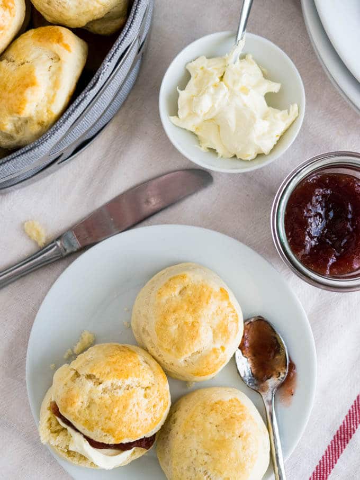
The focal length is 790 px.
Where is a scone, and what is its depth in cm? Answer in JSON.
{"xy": [105, 407], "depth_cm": 42.4}
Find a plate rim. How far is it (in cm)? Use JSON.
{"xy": [209, 232], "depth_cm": 46.9}
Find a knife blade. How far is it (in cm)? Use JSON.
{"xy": [139, 205], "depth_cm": 47.9}
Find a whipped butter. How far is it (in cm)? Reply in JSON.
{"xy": [232, 107], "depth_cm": 44.6}
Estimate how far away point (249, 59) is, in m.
0.460
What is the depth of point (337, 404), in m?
0.489
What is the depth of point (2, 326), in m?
0.482
